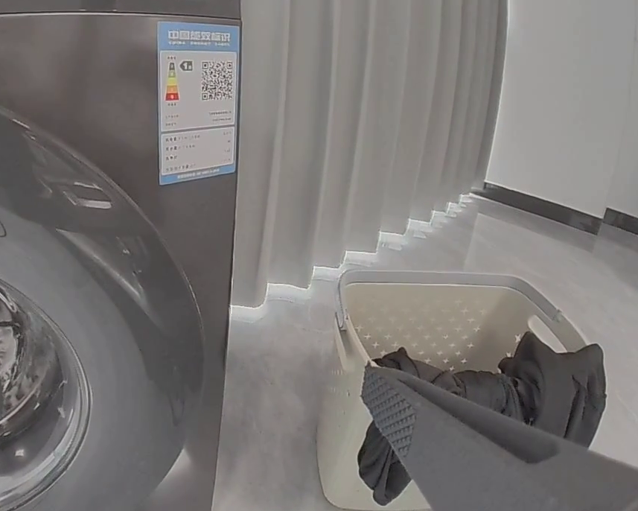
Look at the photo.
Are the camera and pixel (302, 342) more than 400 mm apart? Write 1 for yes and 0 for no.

1

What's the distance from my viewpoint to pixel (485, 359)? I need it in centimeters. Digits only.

80.4

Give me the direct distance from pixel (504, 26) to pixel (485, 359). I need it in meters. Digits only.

1.944

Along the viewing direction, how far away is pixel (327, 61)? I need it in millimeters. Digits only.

929

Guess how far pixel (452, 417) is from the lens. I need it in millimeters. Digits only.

84

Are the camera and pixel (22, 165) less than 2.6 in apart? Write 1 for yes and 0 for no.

0

